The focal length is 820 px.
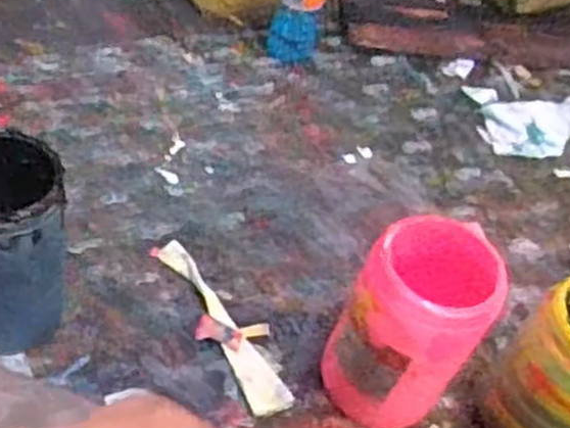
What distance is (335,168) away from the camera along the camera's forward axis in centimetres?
90.3

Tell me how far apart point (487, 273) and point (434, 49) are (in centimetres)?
54.4

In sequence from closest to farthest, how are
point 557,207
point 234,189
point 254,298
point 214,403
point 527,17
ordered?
point 214,403, point 254,298, point 234,189, point 557,207, point 527,17

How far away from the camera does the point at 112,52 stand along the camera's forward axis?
3.175ft

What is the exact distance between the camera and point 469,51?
1.100 metres

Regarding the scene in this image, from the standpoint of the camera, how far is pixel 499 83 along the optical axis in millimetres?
1067

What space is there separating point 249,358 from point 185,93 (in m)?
0.359

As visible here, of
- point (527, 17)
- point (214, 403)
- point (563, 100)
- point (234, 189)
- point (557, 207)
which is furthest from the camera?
point (527, 17)

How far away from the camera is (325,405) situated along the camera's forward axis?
0.702 m

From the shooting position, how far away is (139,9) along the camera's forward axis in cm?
102.9

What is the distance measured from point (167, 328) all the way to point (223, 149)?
0.790 ft

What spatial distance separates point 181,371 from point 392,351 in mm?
181

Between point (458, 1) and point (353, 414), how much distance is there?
2.379 feet

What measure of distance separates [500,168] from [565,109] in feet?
0.505

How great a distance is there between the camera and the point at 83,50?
0.960 metres

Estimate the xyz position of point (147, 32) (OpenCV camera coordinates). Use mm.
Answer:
(-173, -229, 1007)

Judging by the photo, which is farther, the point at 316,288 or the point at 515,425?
the point at 316,288

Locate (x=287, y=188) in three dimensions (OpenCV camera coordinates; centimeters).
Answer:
(0.1, -2.7, 86.5)

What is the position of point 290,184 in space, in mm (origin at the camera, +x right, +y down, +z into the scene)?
(5, -31, 870)

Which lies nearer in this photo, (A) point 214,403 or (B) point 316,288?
(A) point 214,403

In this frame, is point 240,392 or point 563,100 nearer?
point 240,392

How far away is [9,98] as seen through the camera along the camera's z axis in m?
0.873

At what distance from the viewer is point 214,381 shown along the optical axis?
690mm
